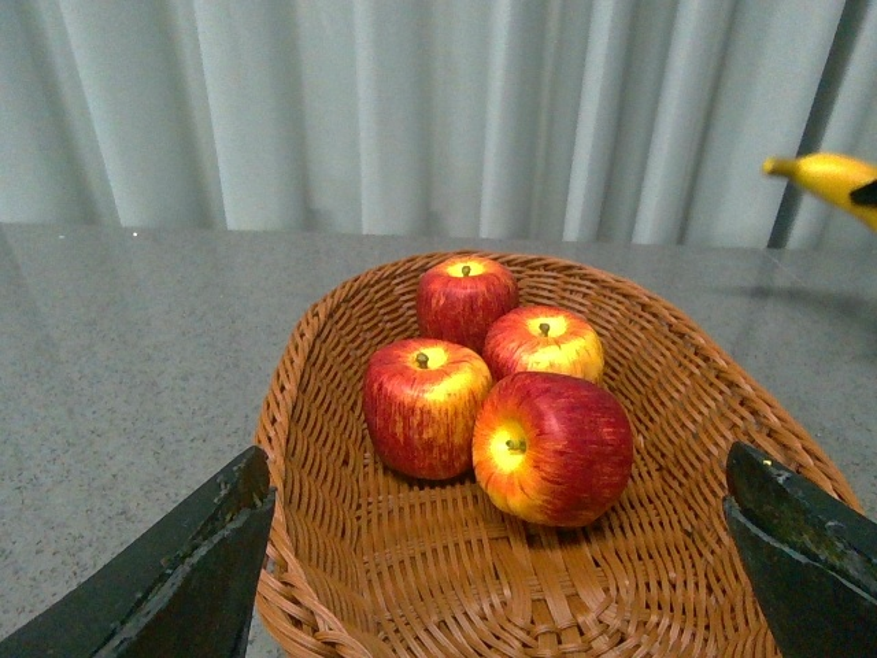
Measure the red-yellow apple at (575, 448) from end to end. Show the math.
Actual span ≈ 7.0 cm
Edges: (473, 448), (632, 448)
Span in the image = 632 − 473 = 159 px
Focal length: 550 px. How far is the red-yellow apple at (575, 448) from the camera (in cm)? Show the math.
Distance from the camera = focal length × actual span ÷ span in the image = 550 × 7.0 ÷ 159 = 24.2 cm
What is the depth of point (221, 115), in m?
0.596
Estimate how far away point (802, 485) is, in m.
0.085
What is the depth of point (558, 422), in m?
0.222
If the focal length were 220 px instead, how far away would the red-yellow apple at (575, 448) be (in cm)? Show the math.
Distance from the camera = focal length × actual span ÷ span in the image = 220 × 7.0 ÷ 159 = 9.7 cm
